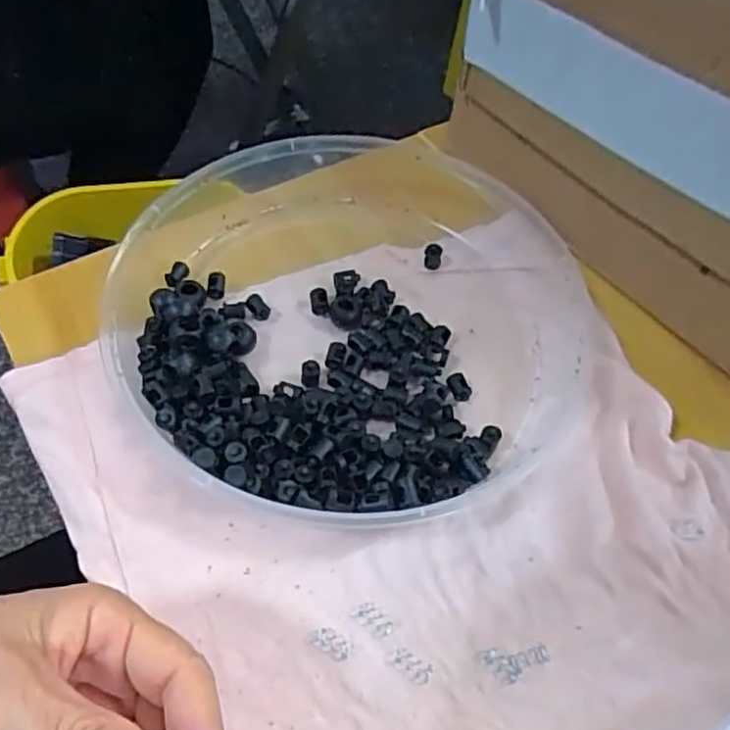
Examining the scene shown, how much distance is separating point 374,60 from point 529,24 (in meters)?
1.326

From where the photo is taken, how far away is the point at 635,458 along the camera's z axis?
0.327 metres

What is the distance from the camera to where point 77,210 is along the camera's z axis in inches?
24.35

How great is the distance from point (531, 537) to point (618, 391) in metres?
0.096

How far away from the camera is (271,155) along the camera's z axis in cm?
38.8

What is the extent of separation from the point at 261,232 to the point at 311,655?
0.251 metres

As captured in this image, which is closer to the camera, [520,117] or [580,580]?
[580,580]

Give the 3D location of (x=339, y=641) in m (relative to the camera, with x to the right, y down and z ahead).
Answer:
(-0.011, 0.118, 0.262)

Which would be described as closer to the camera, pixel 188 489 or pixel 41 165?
pixel 188 489

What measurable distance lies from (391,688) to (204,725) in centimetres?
10.4

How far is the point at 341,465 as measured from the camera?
29.4cm

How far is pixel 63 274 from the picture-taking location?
36.9cm

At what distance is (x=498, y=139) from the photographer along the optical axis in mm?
423

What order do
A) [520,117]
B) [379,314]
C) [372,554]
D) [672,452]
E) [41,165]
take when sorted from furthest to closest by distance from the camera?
[41,165], [520,117], [379,314], [672,452], [372,554]

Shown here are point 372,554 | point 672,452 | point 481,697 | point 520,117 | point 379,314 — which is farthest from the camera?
point 520,117

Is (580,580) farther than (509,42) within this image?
No

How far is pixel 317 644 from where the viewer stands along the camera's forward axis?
0.260 metres

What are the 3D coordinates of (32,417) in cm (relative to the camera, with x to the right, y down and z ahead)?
(-16.5, 2.6, 30.6)

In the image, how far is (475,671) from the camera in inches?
10.26

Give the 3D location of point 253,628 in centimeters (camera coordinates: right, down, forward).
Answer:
(-4.8, 11.3, 26.1)

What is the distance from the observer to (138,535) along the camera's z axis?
27.7 centimetres

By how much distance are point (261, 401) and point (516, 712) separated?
180 millimetres

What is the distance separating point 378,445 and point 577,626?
4.65 inches
